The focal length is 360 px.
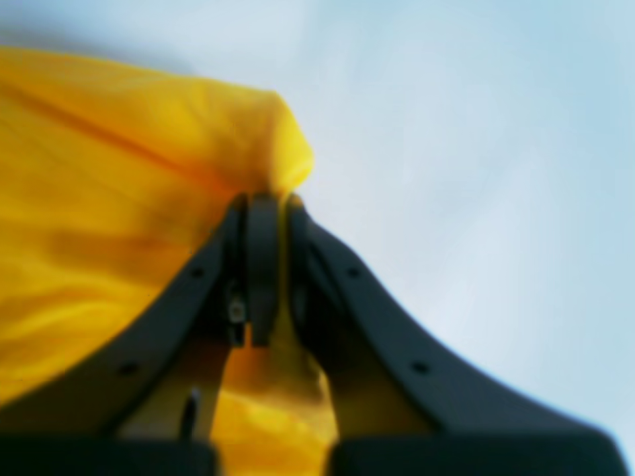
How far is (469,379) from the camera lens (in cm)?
5.8

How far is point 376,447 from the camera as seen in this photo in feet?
0.137

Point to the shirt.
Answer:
(18, 231)

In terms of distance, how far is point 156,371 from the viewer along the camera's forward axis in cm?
5.5

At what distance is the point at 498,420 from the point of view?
5.1 centimetres

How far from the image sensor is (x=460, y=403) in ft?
0.176

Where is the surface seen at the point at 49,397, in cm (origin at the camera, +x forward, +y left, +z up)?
(4.9, 3.9, -2.3)

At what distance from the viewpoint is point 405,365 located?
6.0 centimetres

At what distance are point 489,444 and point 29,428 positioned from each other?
57mm

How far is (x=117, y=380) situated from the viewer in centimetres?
5.2

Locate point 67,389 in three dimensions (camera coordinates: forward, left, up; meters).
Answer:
(0.050, 0.037, -0.023)

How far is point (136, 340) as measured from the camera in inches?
2.41
